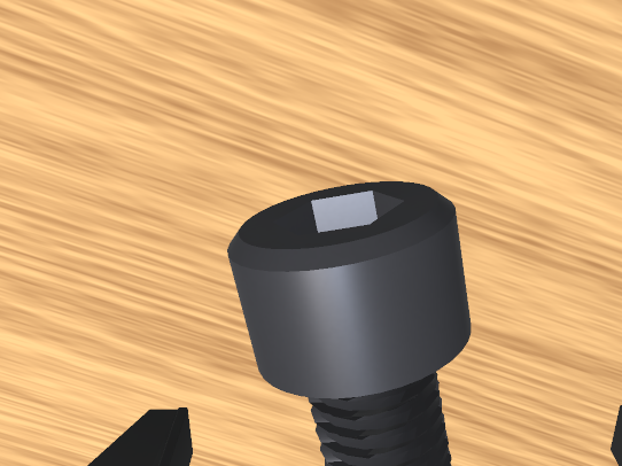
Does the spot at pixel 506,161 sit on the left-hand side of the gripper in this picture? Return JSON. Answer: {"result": false}
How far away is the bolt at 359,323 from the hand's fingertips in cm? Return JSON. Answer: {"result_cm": 3.6}
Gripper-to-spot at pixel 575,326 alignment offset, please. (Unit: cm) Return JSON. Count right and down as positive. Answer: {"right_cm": 2.9, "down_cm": -1.3}
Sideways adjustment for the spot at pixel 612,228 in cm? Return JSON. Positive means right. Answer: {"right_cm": 3.3}
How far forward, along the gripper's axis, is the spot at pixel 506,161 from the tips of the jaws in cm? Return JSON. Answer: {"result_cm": 1.2}
